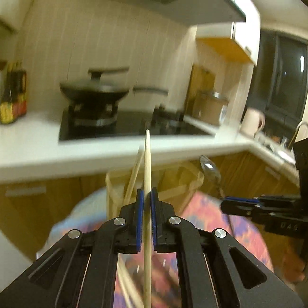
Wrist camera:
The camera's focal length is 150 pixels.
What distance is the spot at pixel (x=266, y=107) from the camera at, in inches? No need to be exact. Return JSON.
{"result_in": 47}
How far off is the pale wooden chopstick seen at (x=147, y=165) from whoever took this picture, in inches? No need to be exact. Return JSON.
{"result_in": 6}
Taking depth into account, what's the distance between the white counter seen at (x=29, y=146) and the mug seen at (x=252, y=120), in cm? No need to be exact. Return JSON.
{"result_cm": 139}
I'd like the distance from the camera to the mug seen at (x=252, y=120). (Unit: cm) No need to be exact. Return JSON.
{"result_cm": 99}
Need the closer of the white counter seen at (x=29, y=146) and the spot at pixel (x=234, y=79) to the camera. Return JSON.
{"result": "white counter seen at (x=29, y=146)"}
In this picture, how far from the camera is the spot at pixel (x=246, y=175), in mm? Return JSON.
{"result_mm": 944}
